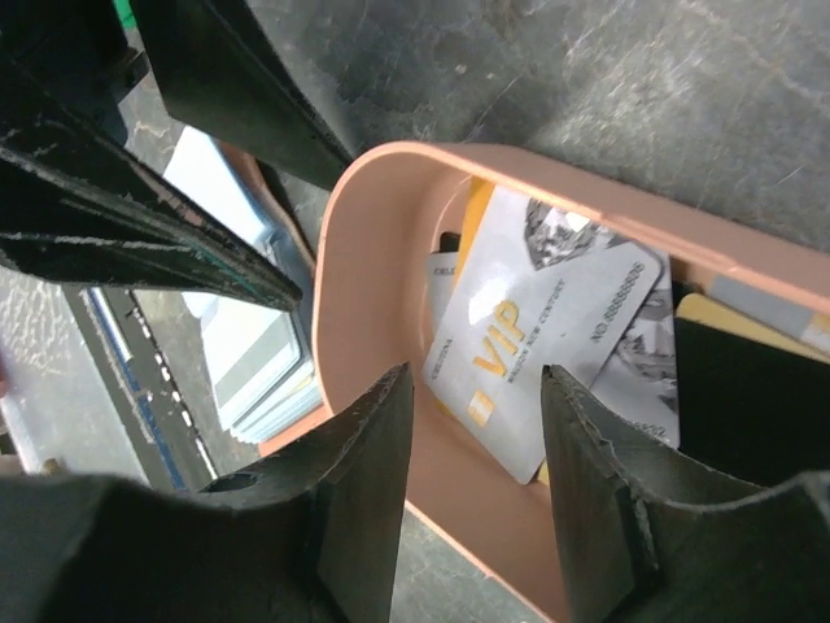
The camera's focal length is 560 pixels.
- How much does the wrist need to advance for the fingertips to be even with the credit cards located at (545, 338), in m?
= 0.014
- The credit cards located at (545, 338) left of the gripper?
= nope
